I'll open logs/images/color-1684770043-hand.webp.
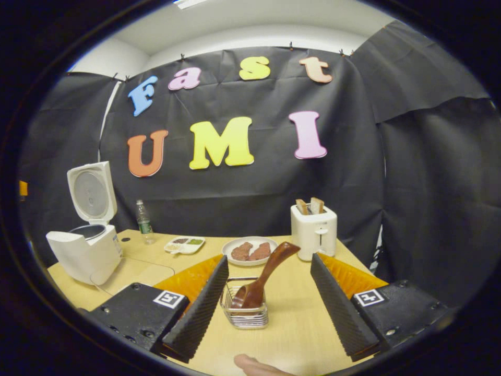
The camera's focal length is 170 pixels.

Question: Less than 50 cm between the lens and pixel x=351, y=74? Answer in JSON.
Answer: {"value": false}

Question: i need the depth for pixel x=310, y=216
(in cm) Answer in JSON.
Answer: {"value_cm": 46.4}

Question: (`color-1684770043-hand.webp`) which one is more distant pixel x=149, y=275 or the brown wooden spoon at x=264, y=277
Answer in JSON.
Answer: {"value": "pixel x=149, y=275"}

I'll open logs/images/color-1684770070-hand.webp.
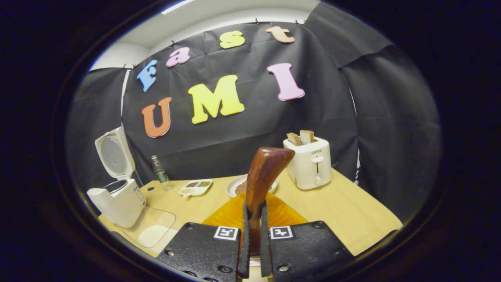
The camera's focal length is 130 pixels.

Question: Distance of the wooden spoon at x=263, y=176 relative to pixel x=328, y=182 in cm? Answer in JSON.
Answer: {"value_cm": 38.2}

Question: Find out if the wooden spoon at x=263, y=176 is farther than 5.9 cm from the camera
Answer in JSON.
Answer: {"value": true}

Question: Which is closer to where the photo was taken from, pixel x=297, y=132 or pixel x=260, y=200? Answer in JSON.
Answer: {"value": "pixel x=260, y=200"}

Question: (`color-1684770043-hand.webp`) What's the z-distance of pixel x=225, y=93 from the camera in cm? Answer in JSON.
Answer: {"value_cm": 84.0}

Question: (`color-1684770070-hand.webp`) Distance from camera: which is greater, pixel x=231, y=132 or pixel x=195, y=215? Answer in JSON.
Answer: {"value": "pixel x=231, y=132"}

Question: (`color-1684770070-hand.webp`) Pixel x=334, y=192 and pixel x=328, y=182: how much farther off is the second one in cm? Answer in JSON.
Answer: {"value_cm": 5.2}

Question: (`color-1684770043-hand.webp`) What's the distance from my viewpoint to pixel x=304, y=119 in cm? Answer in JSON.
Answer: {"value_cm": 78.3}

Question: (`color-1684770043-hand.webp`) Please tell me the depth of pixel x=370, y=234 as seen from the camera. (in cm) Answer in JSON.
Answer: {"value_cm": 77.1}

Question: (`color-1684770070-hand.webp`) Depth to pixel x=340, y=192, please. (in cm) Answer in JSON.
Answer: {"value_cm": 29.0}

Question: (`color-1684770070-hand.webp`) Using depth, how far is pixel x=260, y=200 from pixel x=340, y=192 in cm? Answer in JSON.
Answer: {"value_cm": 34.5}

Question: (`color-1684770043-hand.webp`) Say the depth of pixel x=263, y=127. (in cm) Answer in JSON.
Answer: {"value_cm": 83.1}

